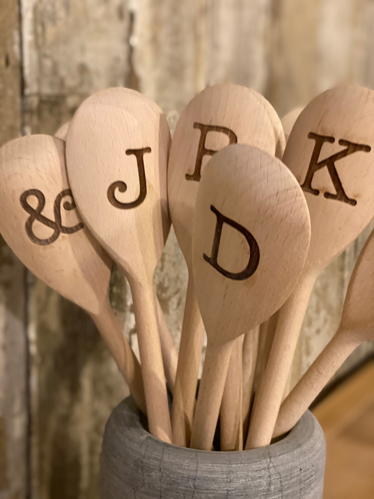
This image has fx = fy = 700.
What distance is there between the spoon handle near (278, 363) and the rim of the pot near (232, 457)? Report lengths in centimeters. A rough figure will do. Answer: 5 centimeters
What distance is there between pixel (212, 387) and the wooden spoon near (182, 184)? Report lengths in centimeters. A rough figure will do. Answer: 11 centimeters
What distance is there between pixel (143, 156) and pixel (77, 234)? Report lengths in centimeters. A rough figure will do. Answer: 6 centimeters
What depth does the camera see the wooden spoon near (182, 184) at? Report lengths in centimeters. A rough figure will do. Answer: 37 centimeters
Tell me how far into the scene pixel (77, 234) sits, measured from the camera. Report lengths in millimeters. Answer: 382 millimeters
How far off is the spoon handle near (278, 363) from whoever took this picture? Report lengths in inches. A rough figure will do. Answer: 15 inches
